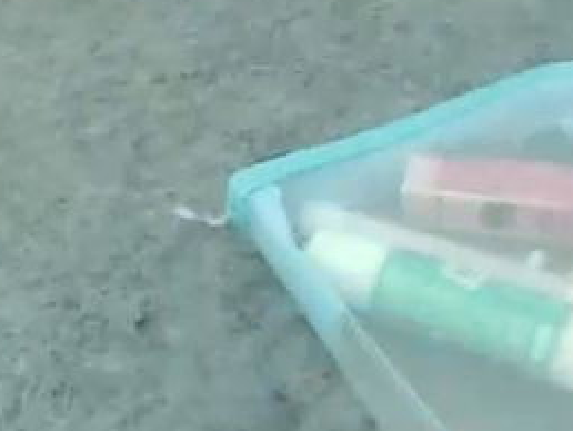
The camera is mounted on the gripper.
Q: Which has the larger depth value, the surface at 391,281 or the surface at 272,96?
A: The surface at 272,96.
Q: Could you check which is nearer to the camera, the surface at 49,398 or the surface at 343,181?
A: The surface at 49,398.
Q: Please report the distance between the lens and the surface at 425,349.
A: 24.0 centimeters.
